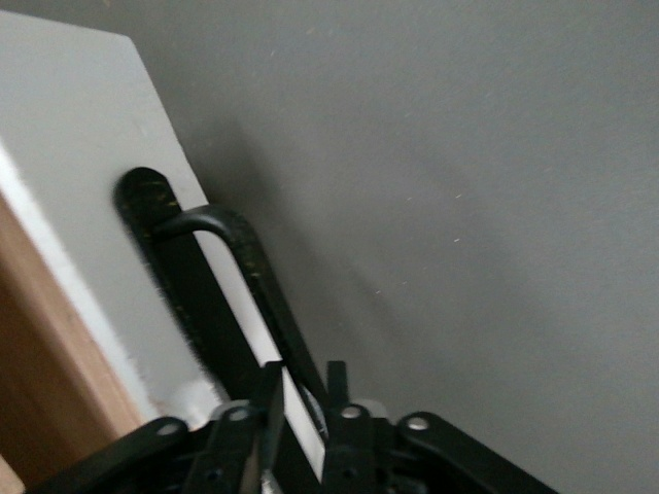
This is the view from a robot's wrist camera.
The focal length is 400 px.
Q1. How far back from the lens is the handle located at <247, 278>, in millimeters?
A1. 150

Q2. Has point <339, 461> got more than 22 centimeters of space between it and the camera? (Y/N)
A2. N

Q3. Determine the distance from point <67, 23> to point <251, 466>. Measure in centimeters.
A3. 33.6

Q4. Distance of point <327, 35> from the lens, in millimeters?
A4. 255

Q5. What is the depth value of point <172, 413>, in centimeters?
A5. 15.8

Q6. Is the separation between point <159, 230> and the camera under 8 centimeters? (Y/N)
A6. N

